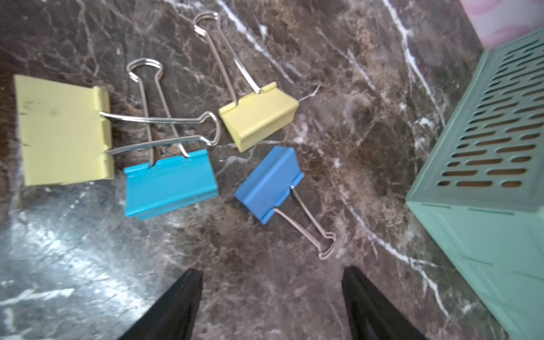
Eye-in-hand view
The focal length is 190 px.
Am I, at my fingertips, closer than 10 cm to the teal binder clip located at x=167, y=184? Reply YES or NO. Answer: YES.
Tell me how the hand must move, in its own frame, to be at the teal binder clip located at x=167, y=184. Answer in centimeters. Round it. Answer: left 6; up 3; forward 4
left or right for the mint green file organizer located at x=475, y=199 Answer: right
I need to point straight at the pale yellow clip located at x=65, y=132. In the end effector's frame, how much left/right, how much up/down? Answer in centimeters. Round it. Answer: left 11; up 6
